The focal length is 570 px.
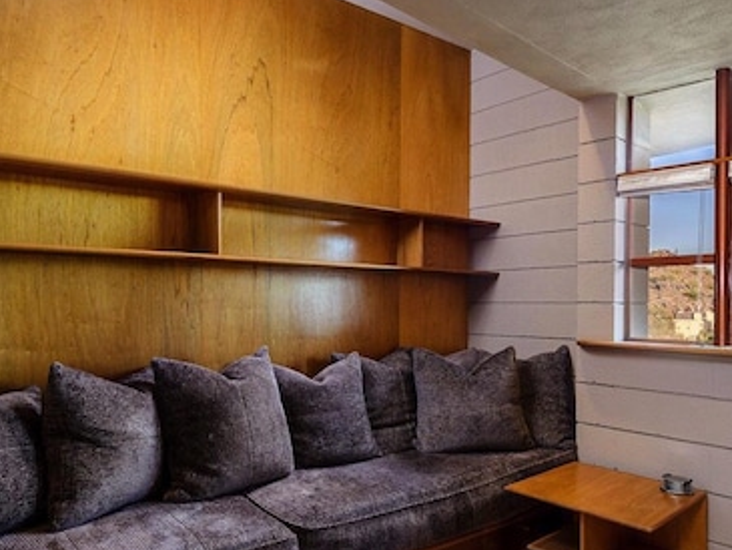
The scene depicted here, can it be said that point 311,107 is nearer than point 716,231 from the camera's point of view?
No

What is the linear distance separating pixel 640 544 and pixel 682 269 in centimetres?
129

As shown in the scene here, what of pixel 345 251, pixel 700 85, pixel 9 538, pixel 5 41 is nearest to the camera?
pixel 9 538

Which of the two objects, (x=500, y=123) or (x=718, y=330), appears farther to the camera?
(x=500, y=123)

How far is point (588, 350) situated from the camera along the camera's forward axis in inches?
112

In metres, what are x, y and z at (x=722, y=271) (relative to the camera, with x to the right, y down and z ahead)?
(1.58, -0.01, 2.53)

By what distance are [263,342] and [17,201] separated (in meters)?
1.22

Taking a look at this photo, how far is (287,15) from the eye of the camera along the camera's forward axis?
299 cm

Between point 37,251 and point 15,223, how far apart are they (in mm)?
135

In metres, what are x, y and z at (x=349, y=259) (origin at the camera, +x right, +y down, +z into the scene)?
(-0.09, -0.08, 3.24)

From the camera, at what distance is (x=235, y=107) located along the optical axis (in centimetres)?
280

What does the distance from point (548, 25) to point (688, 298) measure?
1.47 m

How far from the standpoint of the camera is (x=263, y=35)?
9.50 ft

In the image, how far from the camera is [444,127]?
12.0 feet

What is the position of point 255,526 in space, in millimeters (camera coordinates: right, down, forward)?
(-369, 843, 1878)

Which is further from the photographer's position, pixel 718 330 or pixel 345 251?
pixel 345 251

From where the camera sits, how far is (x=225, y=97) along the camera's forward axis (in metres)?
2.77

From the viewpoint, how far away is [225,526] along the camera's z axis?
1.86 metres

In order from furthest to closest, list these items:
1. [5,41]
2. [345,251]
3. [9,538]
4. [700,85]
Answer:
[345,251] → [700,85] → [5,41] → [9,538]

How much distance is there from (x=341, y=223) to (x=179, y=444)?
60.5 inches

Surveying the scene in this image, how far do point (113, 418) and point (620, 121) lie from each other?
8.55 ft

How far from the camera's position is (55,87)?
7.61ft

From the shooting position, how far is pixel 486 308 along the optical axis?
3.64 metres
